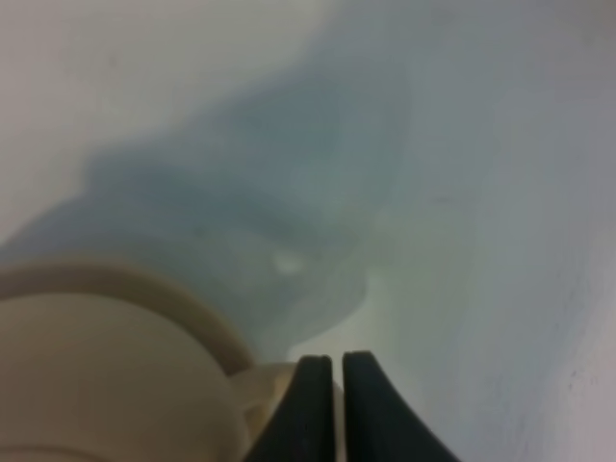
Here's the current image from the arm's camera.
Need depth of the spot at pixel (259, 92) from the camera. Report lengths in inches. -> 6.5 in.
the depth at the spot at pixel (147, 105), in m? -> 0.159 m.
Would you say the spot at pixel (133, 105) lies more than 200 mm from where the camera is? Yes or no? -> No.
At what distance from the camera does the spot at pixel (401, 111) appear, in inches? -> 6.9 in.
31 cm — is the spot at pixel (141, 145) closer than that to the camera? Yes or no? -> Yes.
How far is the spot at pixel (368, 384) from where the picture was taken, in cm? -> 10.0 cm.
